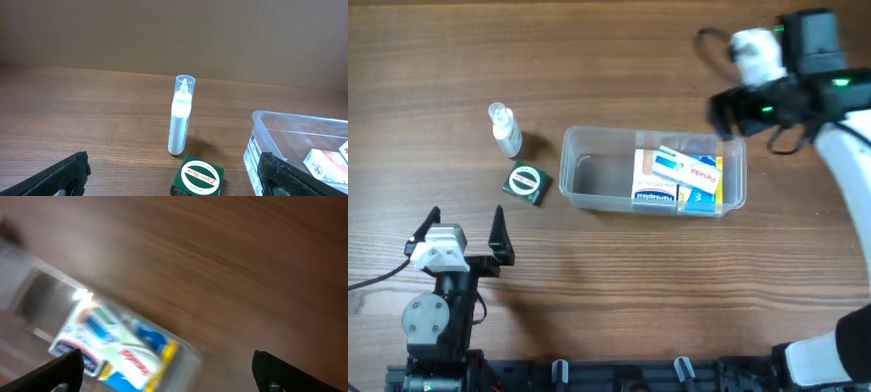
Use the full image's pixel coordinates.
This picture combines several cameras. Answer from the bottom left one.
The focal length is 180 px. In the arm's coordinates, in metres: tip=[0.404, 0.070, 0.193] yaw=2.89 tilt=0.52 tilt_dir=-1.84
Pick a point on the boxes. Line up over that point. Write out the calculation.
Boxes: at (111, 348)
Where the gripper would land: (172, 324)
Error right in the picture: about -0.081 m
Error up in the picture: about -0.027 m
Picture right, in the arm's axes = (cos(yaw), sin(yaw)) = (cos(2.89), sin(2.89)) = (-0.969, 0.249)
Picture up, in the arm's axes = (-sin(yaw), cos(yaw)) = (-0.249, -0.969)
Move = error right * picture right + error up * picture up = -0.081 * (-0.969, 0.249) + (-0.027) * (-0.249, -0.969) = (0.085, 0.006) m
New position = tip + move = (0.404, 0.070) + (0.085, 0.006) = (0.489, 0.076) m
Length of the move = sqrt(0.085^2 + 0.006^2) = 0.085 m
Lined up before moving (within 0.02 m)? 0.085 >= 0.02, so no
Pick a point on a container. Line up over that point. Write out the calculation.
Container: at (33, 299)
Where the gripper would land: (172, 324)
Error right in the picture: about -0.247 m
Error up in the picture: about 0.042 m
Picture right, in the arm's axes = (cos(yaw), sin(yaw)) = (cos(2.89), sin(2.89)) = (-0.969, 0.249)
Picture up, in the arm's axes = (-sin(yaw), cos(yaw)) = (-0.249, -0.969)
Move = error right * picture right + error up * picture up = -0.247 * (-0.969, 0.249) + 0.042 * (-0.249, -0.969) = (0.229, -0.102) m
New position = tip + move = (0.404, 0.070) + (0.229, -0.102) = (0.633, -0.032) m
Length of the move = sqrt(0.229^2 + (-0.102)^2) = 0.251 m
Lined up before moving (within 0.02 m)? 0.251 >= 0.02, so no
